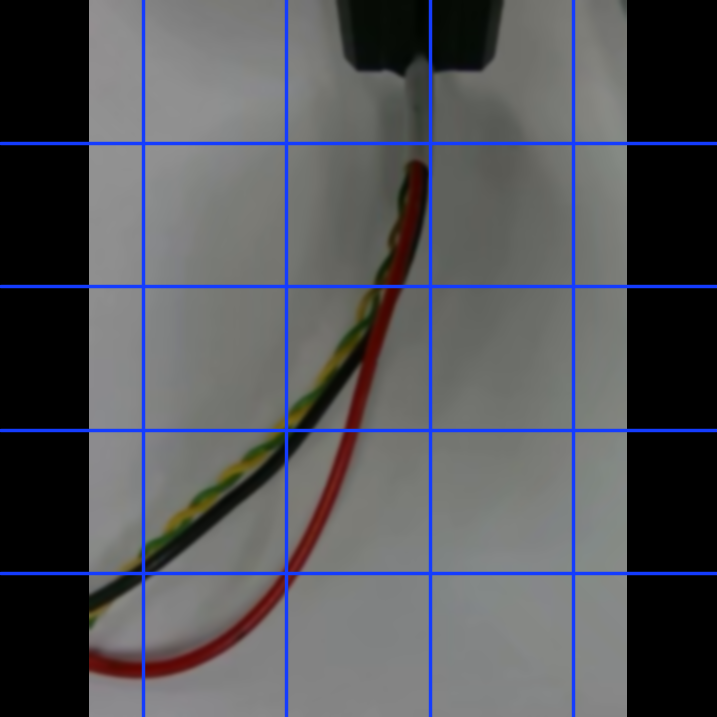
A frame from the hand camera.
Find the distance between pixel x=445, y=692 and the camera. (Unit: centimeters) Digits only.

8.3

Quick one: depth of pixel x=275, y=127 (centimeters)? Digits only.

11.0

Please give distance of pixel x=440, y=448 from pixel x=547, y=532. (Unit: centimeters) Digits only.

2.0

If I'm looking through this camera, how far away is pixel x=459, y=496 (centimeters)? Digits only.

9.1

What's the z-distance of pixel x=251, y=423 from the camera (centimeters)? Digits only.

9.4

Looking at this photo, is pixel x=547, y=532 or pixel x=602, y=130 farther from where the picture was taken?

pixel x=602, y=130

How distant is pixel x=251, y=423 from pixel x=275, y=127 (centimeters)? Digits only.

5.2

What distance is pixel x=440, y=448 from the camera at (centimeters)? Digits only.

9.3

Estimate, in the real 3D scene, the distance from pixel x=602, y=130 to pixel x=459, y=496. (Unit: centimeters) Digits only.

7.2

